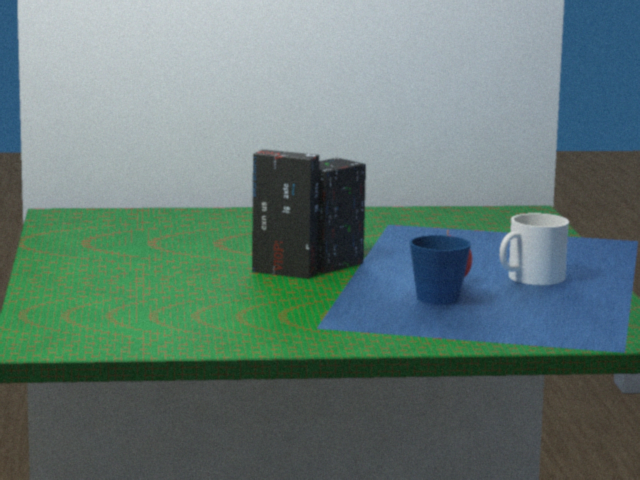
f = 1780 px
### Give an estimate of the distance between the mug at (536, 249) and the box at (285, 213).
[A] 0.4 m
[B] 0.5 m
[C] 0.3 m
A

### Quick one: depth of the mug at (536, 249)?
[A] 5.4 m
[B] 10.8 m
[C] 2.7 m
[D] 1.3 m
C

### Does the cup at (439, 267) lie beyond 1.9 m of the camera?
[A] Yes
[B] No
A

